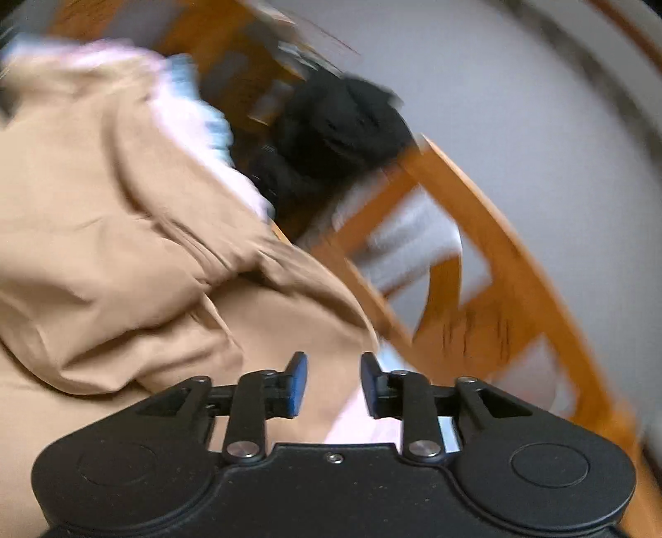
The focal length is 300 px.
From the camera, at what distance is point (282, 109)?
2.487 feet

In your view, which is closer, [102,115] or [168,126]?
[102,115]

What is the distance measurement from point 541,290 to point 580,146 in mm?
1970

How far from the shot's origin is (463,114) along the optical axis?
5.617 ft

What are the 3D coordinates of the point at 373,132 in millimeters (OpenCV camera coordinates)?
(94, -363, 676)

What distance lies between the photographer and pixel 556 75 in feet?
4.495

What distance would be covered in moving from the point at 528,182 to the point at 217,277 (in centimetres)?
204.1

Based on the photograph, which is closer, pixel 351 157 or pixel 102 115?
pixel 102 115

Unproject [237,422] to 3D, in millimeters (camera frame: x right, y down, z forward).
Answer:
(-23, 33, 66)

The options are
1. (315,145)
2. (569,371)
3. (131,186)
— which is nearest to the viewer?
(131,186)

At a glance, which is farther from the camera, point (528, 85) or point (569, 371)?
point (528, 85)

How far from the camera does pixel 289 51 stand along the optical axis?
679 mm

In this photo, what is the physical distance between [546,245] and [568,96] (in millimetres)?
1116

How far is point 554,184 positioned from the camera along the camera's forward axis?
1543mm

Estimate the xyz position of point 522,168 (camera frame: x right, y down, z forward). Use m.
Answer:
(1.204, -0.738, 1.621)

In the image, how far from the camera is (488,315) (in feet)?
1.224

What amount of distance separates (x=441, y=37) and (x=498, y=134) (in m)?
0.893

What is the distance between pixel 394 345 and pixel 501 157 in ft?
5.989

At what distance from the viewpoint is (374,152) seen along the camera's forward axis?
0.689 metres

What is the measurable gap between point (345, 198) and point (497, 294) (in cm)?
52.8

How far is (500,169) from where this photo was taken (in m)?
1.683

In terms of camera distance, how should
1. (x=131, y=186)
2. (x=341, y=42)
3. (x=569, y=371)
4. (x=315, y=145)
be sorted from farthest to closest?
(x=341, y=42)
(x=315, y=145)
(x=569, y=371)
(x=131, y=186)

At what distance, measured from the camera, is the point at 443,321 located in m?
0.398
